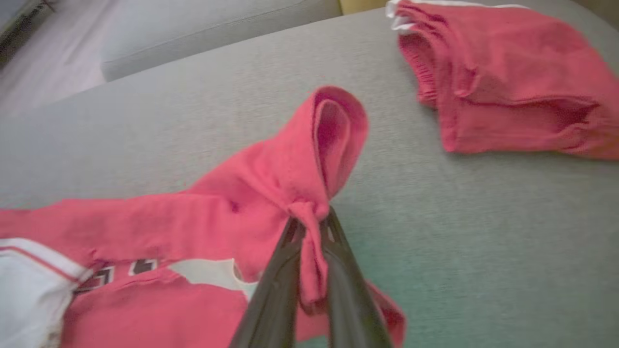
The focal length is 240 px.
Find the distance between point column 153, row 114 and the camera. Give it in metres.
0.283
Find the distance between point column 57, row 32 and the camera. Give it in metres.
1.744
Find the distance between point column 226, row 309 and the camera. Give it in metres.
0.160
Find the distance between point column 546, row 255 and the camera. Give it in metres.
0.151
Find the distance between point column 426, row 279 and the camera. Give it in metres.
0.158
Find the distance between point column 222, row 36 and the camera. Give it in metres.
0.475
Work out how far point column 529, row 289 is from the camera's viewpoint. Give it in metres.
0.146
